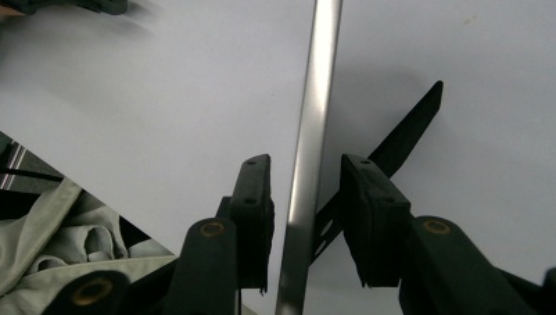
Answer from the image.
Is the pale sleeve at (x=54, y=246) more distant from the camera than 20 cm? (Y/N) Y.
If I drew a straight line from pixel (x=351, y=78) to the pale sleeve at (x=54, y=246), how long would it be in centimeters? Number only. 36.2
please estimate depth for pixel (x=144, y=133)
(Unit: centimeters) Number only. 26.8
